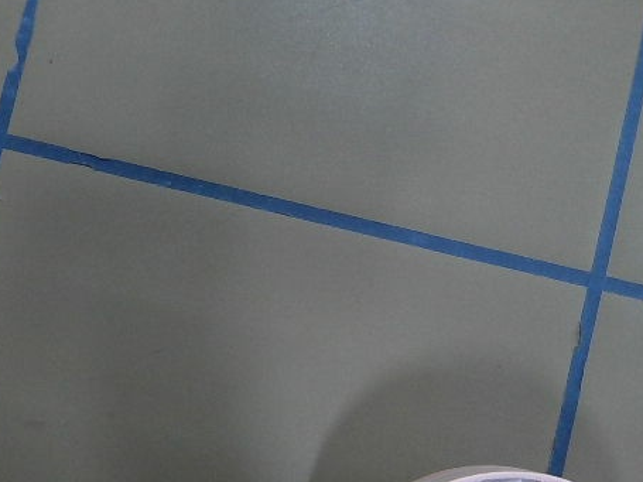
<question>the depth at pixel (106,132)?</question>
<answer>Roughly 421 mm.</answer>
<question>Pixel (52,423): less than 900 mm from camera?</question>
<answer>Yes.</answer>
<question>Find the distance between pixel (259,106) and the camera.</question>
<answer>Roughly 429 mm.</answer>
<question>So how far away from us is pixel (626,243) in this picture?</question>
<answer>Roughly 442 mm.</answer>
